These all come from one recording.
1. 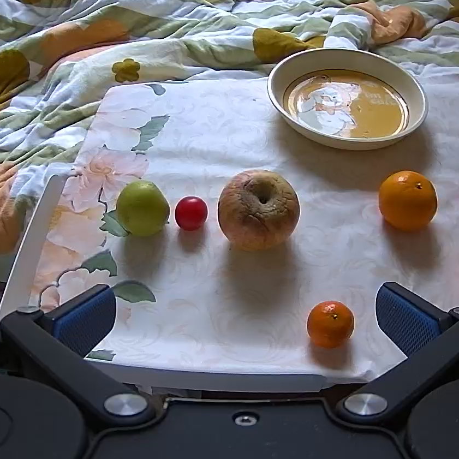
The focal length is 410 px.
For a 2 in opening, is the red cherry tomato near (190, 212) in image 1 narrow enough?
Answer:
Yes.
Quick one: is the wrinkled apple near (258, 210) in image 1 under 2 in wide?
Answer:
No.
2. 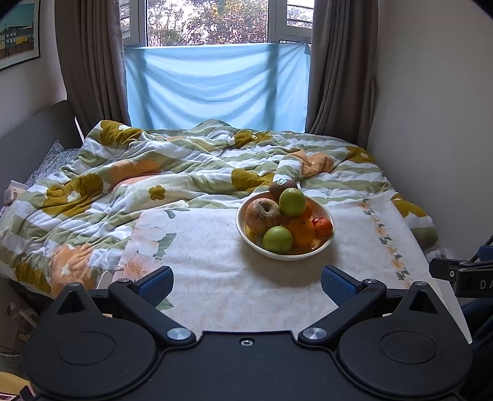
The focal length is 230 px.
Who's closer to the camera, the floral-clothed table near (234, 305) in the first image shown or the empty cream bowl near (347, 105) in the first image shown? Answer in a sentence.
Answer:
The floral-clothed table sits closer.
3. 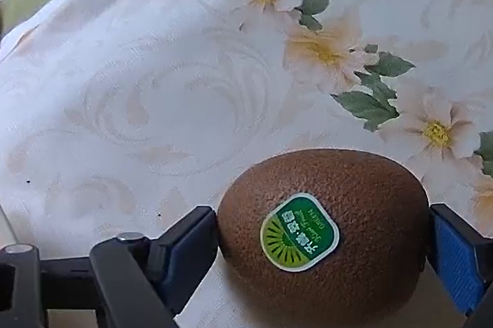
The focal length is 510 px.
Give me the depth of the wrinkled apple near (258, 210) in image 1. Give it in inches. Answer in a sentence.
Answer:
Its depth is about 12.8 in.
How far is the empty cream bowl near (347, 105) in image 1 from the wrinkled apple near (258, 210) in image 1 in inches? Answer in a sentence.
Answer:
My estimate is 9.2 in.
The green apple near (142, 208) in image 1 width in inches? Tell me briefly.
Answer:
Best guess: 1.9 in.
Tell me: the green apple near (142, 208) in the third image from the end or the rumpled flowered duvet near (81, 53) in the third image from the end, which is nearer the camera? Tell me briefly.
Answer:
The green apple, it seems.
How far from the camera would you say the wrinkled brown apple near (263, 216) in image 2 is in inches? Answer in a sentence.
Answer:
The depth is 16.0 in.
